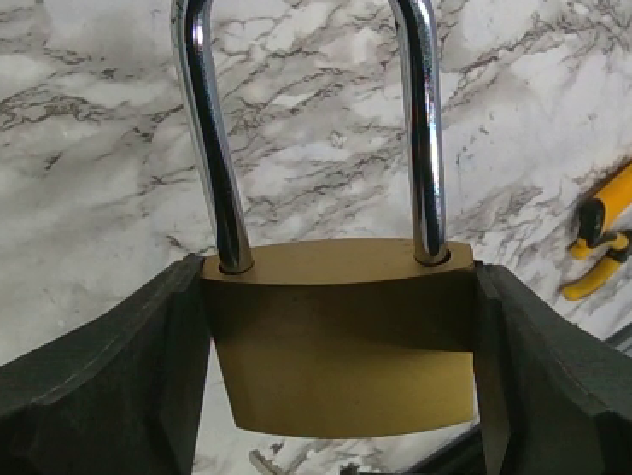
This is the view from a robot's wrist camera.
nearer the camera? the spot at pixel (521,132) or the spot at pixel (421,72)
the spot at pixel (421,72)

i need the depth for the spot at pixel (499,166)
0.418 m

distance the spot at pixel (24,462) and the spot at pixel (269,378)
0.087 m

